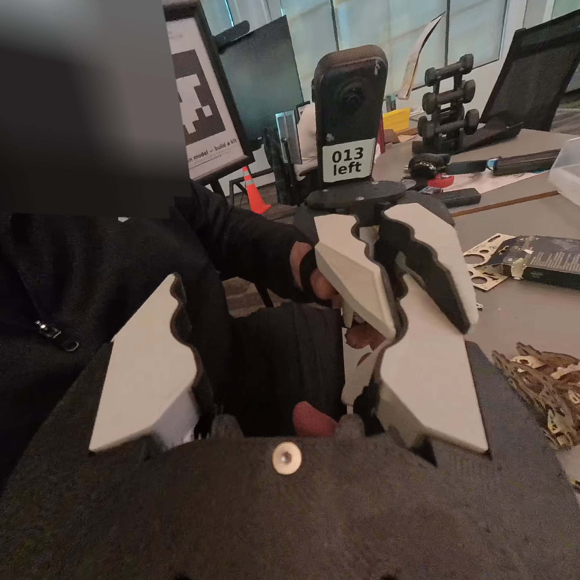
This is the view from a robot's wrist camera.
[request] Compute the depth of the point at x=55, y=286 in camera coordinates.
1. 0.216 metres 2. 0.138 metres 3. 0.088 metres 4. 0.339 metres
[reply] 1
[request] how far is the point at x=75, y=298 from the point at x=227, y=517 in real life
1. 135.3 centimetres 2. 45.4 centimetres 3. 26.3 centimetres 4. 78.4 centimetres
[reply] 3
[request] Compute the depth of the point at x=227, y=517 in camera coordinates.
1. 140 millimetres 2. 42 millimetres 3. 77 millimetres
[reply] 2
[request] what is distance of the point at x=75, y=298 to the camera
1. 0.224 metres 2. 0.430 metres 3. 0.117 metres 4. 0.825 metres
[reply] 1
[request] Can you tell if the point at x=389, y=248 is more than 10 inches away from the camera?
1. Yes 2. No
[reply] 2
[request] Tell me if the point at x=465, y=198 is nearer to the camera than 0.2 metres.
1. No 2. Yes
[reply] 1
